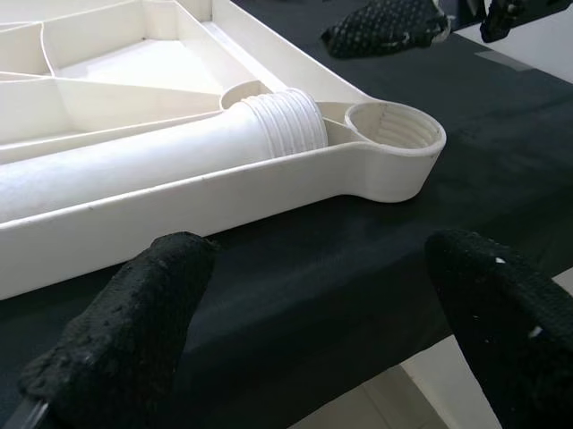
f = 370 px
In this image, the depth of the surface at (31, 52) is roughly 0.26 meters.
The camera sees the surface at (17, 365) at a depth of 0.13 meters.
The depth of the surface at (276, 187) is 0.18 meters.
The range from the camera to the surface at (107, 164) is 0.15 meters.
